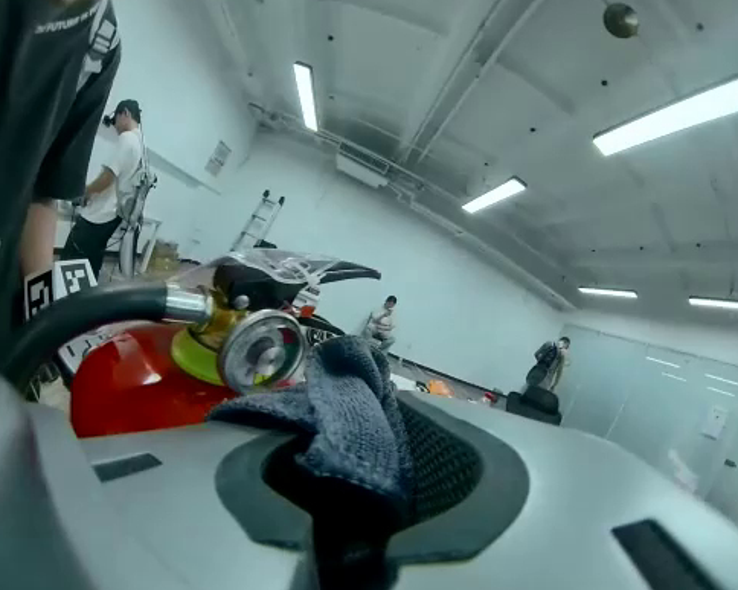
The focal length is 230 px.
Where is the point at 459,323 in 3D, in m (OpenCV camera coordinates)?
(1.895, 0.624, 4.619)

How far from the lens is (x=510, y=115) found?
2.015 meters

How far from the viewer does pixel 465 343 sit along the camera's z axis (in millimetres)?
4672

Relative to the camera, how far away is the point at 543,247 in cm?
408.9

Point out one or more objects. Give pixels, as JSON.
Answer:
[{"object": "pressure gauge", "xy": [259, 345]}, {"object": "cloth", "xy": [343, 416]}]

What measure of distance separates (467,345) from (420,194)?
3254 millimetres

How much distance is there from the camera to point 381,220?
4.301m

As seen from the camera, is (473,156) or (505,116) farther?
(473,156)

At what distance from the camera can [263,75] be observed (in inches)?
97.25

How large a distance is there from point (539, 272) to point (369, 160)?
4118 mm

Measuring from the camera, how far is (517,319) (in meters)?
4.716

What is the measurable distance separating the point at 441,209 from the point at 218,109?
14.043ft

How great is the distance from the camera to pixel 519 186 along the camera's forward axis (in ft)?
6.925

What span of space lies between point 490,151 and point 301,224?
137.16 inches

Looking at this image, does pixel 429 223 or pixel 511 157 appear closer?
pixel 511 157

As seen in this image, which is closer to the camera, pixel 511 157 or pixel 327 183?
pixel 511 157

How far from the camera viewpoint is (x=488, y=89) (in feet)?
5.963

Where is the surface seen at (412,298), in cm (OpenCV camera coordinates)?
(86.0, 6.5, 451.1)
